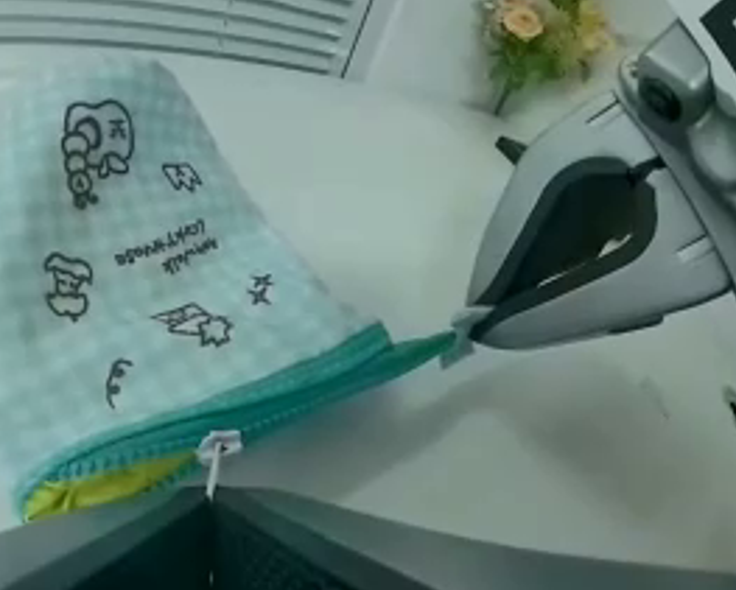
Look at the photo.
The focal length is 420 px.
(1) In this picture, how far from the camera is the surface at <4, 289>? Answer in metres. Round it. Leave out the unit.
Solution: 0.11
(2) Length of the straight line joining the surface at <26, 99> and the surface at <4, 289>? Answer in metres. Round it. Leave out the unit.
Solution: 0.08
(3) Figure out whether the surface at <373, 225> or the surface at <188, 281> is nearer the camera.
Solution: surface at <188, 281>
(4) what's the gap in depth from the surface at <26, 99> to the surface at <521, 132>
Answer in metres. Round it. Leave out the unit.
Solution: 0.53
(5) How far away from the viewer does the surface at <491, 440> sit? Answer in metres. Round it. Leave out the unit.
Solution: 0.20
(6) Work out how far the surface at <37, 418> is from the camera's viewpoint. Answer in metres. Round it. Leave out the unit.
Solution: 0.11
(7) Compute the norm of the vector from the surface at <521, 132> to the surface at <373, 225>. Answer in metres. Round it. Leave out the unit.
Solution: 0.48
